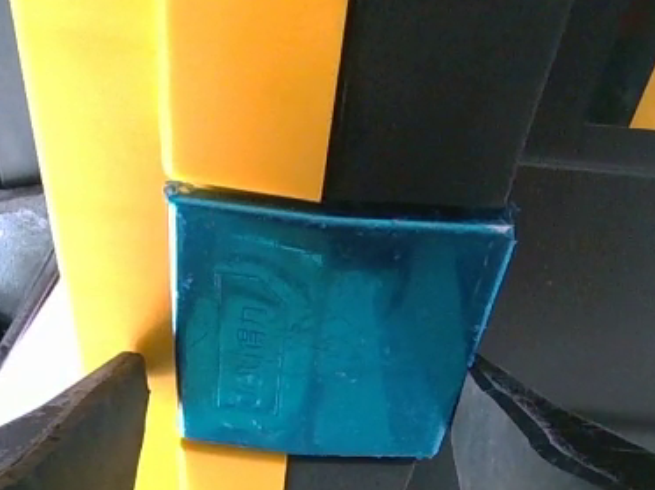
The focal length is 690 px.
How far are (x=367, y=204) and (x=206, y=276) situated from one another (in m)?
0.030

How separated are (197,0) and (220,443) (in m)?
0.090

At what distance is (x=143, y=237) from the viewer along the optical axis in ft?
0.392

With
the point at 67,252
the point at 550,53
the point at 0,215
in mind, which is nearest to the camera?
the point at 550,53

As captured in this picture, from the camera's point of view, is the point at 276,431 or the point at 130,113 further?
the point at 276,431

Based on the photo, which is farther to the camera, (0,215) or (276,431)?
(0,215)

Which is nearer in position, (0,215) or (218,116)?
(218,116)

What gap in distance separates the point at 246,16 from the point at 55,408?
6.5 cm

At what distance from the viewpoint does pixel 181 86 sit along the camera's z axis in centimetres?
10.0

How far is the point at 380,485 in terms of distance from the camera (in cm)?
15.3

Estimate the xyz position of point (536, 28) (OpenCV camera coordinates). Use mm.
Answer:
(28, -29, 94)

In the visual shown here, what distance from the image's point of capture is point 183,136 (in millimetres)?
105

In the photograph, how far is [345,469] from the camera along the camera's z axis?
0.491 ft

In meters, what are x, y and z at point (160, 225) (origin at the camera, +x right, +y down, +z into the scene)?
(-0.029, -0.003, 0.118)

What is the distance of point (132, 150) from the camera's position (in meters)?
0.110

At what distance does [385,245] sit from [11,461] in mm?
62

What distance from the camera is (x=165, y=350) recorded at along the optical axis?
13.5 centimetres

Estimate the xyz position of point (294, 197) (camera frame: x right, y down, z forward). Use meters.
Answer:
(-0.005, -0.007, 0.109)

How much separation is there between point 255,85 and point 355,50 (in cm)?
1.5

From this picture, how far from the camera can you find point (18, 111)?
18.4 cm

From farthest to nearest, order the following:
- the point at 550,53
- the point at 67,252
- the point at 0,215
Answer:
the point at 0,215, the point at 67,252, the point at 550,53

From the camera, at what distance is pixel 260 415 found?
135 mm
